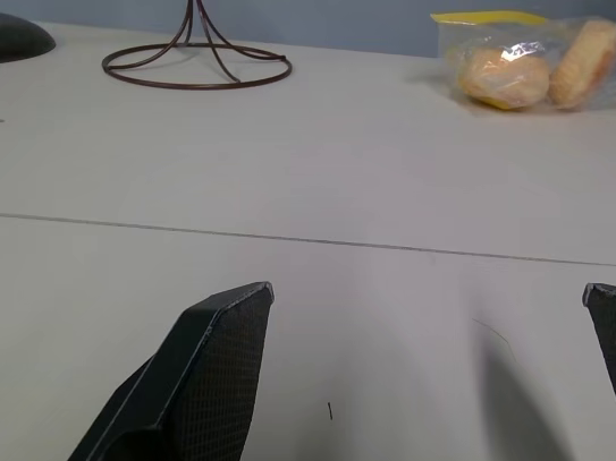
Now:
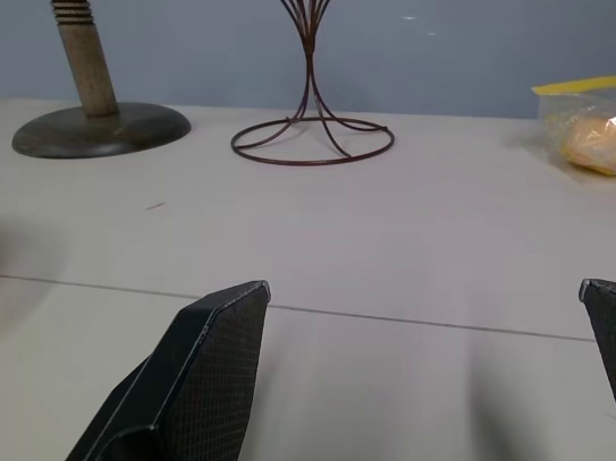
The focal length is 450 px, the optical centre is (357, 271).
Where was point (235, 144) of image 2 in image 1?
[107, 64]
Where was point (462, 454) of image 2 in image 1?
[332, 362]
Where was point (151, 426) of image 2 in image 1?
on the gripper
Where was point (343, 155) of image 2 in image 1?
[232, 80]
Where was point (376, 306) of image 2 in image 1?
[254, 225]
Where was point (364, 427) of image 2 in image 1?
hidden
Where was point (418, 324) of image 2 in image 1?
[298, 241]
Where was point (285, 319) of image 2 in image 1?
[147, 240]
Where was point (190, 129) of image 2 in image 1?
[53, 46]
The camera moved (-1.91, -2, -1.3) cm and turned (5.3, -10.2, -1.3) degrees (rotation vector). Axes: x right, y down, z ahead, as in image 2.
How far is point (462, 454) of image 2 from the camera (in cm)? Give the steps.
In image 1: (332, 362)
Lens distortion: small
With the camera's turn undone = (332, 362) rotated by (-5.3, 10.2, 1.3) degrees = (410, 407)
Shift in x = 410 - 462 = -52 px
Pixels from centre = 410 - 357 = 53 px
Depth = (focal length * move right - pixels from centre * move ahead) / shift = (450 * (-1.91) - 53 * (-1.3)) / (-52) = (-859.5 - (-68.9)) / (-52) = -790.6 / (-52) = 15.2 cm
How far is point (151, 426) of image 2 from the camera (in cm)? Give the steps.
In image 1: it moves with the camera, so can't triangulate
Depth ~ 5.6 cm
